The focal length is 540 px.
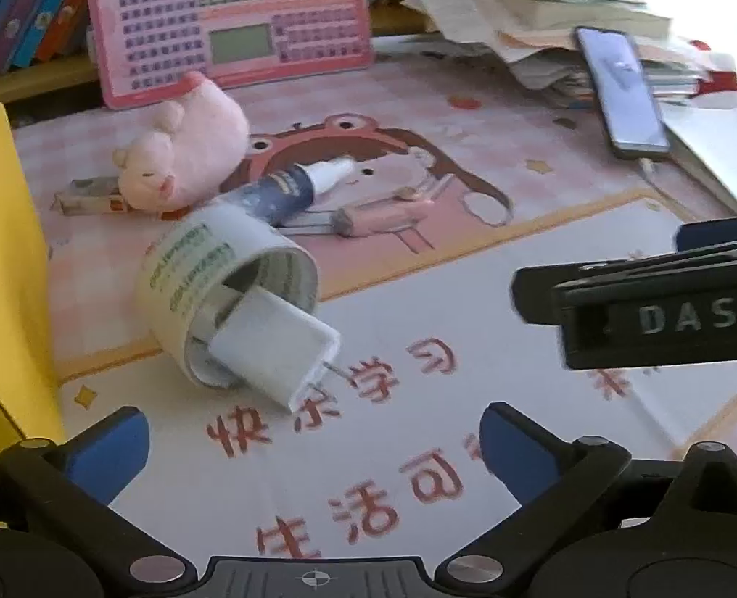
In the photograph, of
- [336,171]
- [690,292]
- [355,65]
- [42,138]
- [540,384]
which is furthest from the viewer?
[355,65]

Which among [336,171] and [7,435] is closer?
[7,435]

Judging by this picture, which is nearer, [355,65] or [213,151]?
[213,151]

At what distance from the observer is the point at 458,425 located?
10.56 inches

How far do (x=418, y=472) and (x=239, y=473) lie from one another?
0.084 metres

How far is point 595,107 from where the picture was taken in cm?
58.3

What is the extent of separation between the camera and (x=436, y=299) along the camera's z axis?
334 millimetres

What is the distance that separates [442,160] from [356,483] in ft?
1.011

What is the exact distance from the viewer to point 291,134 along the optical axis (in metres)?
0.479

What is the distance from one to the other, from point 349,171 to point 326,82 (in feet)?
0.736

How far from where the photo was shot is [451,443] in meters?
0.261

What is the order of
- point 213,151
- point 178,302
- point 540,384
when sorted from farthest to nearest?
point 213,151 > point 540,384 > point 178,302

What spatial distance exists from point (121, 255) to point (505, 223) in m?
0.279

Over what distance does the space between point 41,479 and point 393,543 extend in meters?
0.176

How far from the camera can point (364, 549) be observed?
218 millimetres

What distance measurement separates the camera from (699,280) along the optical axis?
0.292ft

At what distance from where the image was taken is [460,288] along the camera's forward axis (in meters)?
0.343

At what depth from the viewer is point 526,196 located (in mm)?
428

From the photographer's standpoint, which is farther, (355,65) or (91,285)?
(355,65)

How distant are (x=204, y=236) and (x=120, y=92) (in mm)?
380

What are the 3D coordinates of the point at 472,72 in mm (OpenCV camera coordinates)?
(136, -282, 632)

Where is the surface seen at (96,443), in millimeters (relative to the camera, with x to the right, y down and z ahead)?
(-59, 33, 106)

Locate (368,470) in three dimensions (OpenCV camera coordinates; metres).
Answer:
(0.001, 0.081, 0.247)
